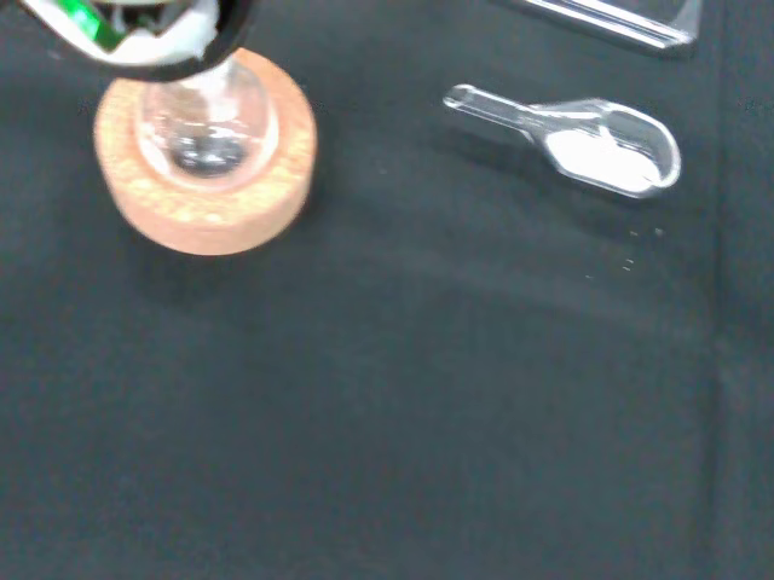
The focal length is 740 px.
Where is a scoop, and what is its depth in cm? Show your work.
Position in the image: (602, 144)
Endpoints: (448, 93), (679, 168)
Span in pixels = sqrt((679 - 448)^2 + (168 - 93)^2) = 243 px
True span: about 10.8 cm
Depth = focal length * true span / span in pixels = 740 * 10.8 / 243 = 32.9 cm
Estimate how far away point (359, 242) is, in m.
0.306
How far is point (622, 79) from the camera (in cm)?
36.2
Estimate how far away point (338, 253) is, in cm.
30.2
